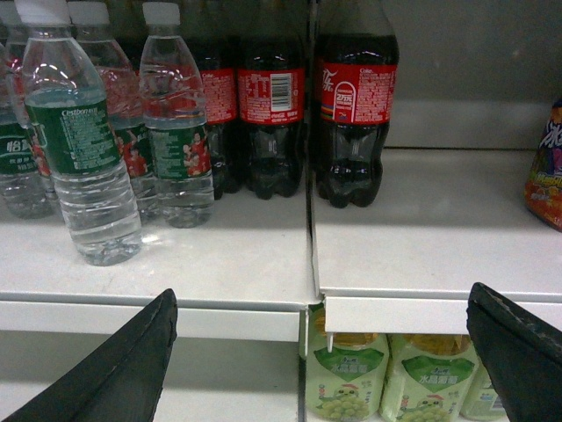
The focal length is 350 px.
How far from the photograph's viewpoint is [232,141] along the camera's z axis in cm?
43.1

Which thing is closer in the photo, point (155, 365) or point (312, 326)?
point (155, 365)

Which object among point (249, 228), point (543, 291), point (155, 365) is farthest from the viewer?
point (249, 228)

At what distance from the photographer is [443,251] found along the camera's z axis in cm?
35.0

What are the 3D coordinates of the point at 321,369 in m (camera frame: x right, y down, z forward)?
(0.041, 0.177, 0.415)

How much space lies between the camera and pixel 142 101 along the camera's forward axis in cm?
33.8

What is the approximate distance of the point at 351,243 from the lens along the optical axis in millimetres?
361

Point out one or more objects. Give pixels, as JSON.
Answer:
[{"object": "water", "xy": [83, 140]}]

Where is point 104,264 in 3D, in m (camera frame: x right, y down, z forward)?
(-0.177, 0.043, 0.339)

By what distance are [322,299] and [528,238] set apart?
0.241m

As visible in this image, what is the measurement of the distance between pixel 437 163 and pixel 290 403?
1.370 feet

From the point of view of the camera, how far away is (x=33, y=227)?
1.315 feet

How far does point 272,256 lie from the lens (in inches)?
14.12

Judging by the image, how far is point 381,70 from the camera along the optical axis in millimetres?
349

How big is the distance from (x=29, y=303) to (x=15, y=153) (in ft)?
0.569

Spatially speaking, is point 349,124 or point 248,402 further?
point 248,402

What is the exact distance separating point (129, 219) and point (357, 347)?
10.88 inches

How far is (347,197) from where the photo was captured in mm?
418
